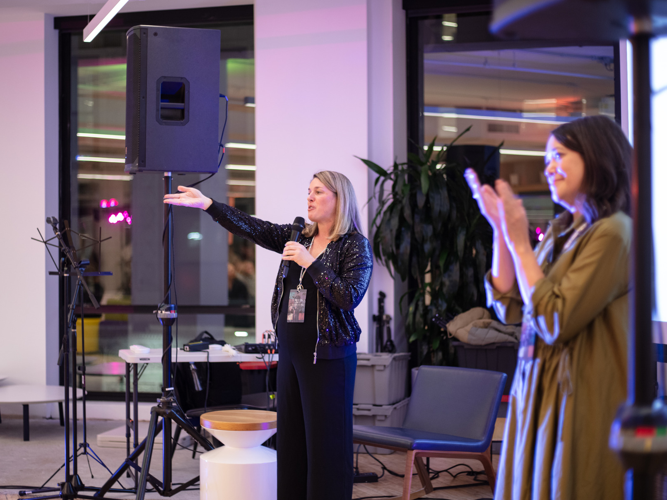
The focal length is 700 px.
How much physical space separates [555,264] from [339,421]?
57.2 inches

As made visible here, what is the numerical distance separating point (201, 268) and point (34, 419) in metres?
1.86

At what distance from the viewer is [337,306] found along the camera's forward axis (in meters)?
2.74

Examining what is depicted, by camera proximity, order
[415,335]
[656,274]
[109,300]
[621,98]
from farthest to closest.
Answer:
[109,300]
[415,335]
[621,98]
[656,274]

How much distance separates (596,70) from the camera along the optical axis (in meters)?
5.53

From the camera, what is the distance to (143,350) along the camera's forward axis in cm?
411

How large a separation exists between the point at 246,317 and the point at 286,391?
309 cm

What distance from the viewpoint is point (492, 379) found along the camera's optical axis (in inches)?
139

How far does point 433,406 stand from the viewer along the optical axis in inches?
146

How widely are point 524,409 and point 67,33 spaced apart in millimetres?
5822

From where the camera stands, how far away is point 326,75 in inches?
207

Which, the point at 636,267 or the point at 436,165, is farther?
the point at 436,165

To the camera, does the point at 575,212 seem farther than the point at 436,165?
No

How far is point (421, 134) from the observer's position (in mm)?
5711

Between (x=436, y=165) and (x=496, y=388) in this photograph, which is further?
(x=436, y=165)

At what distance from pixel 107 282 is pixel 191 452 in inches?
78.7

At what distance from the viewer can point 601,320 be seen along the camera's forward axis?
4.86ft

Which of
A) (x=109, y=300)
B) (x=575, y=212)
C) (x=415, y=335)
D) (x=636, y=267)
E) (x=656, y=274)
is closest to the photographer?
(x=636, y=267)

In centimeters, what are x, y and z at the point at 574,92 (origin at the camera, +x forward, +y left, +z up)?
(555, -191, 124)

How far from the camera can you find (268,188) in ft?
17.6

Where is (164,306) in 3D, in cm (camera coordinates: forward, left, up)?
(308, 75, -25)

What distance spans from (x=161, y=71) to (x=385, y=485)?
2.55 metres

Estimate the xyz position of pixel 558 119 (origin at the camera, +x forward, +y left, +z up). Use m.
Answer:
(5.58, -1.79, 1.04)
